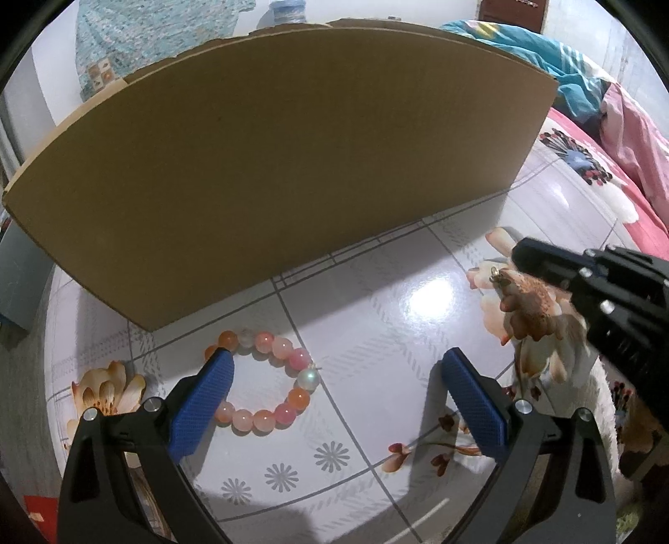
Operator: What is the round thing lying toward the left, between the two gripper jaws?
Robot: A beaded bracelet
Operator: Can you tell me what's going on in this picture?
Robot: A black gripper with blue pads is reaching toward a pinkish-orange beaded bracelet on a glossy floral surface, with a big piece of brown cardboard standing behind it.
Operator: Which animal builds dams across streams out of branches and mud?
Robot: The beaver
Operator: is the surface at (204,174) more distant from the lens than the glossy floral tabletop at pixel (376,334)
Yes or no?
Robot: No.
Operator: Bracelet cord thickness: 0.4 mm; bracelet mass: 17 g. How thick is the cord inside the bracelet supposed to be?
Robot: The bracelet's cord is listed as 0.4 mm thick.
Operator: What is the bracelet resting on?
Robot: The bracelet is resting on a shiny white surface with a flower pattern.
